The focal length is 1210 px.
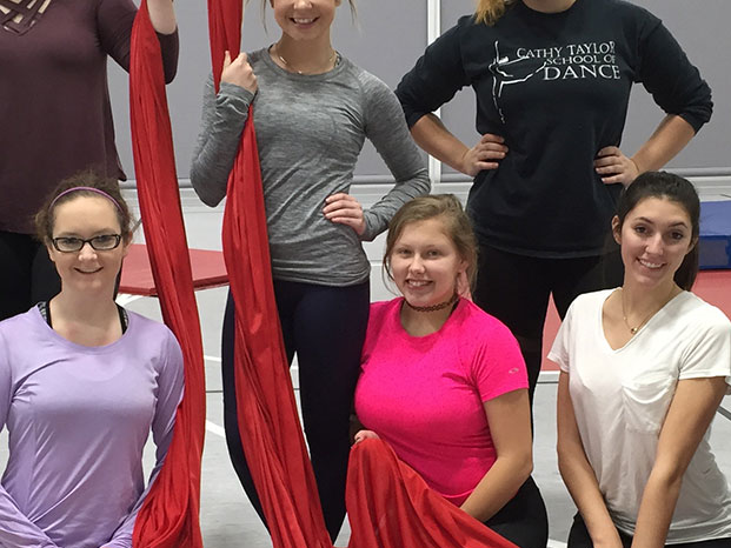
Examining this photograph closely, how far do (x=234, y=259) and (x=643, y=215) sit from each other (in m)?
0.73

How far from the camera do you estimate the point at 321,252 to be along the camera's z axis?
2.24m

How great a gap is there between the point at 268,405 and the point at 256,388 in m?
0.04

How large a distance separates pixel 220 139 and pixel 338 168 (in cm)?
23

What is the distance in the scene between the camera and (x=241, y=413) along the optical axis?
2183mm

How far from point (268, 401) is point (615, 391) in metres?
0.61

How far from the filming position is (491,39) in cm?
252

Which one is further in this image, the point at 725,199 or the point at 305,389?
the point at 725,199

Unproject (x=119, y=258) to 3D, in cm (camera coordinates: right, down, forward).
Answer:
(-44, -3, 215)

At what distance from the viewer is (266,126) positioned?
2227mm

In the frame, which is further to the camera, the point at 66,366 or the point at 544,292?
the point at 544,292

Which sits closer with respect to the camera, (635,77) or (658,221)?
(658,221)

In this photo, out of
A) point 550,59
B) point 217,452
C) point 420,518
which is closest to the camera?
point 420,518

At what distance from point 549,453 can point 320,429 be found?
127 centimetres

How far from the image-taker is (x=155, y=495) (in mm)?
2138

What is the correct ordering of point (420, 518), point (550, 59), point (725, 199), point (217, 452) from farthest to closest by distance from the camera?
point (725, 199)
point (217, 452)
point (550, 59)
point (420, 518)

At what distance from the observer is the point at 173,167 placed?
2289mm

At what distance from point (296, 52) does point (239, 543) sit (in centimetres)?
115

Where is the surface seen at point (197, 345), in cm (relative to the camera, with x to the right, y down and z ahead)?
(-31, 13, 220)

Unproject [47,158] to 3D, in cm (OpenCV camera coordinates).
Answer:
(-63, -23, 238)

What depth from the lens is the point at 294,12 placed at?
7.11 feet

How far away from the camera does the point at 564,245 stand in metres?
2.49

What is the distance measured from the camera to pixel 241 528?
2846mm
